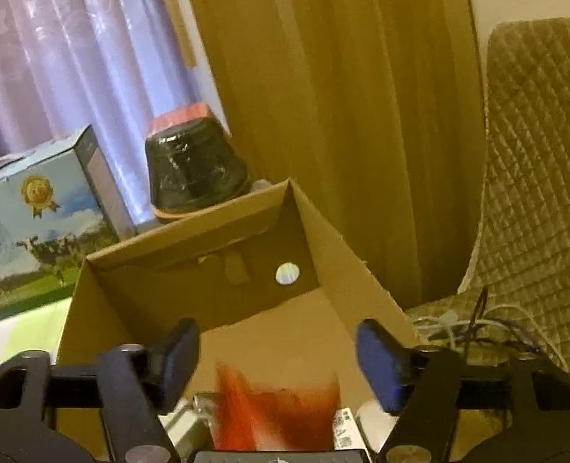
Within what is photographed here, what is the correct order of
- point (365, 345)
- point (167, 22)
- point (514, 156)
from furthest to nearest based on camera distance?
1. point (167, 22)
2. point (514, 156)
3. point (365, 345)

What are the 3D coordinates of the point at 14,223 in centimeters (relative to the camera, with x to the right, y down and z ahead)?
(-36.3, -0.9, 52.0)

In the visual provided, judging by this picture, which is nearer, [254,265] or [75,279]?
[254,265]

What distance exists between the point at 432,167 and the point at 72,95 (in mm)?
1171

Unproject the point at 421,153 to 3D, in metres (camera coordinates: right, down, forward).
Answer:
(0.265, -0.152, 0.831)

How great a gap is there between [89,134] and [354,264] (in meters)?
0.46

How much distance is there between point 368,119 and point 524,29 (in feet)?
1.06

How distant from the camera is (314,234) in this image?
39.0cm

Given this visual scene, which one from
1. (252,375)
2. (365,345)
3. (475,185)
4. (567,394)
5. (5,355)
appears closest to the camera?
(567,394)

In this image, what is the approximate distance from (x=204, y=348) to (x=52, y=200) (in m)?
0.28

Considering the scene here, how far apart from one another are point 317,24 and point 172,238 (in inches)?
18.32

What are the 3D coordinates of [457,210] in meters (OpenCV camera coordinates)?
(0.377, -0.045, 0.919)

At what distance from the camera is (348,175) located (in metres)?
0.81

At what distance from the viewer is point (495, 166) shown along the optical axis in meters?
0.73

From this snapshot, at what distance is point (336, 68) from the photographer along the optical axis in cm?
71.4

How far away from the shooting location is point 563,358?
62.6cm

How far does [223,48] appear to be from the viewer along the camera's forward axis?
0.66 m

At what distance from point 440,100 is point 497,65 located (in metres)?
0.16

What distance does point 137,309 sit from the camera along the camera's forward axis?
0.43m

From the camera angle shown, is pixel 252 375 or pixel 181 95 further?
pixel 181 95

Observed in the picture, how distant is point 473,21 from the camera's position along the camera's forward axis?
2.401 feet

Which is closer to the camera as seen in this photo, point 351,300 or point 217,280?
point 351,300

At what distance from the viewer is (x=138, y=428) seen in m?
0.07
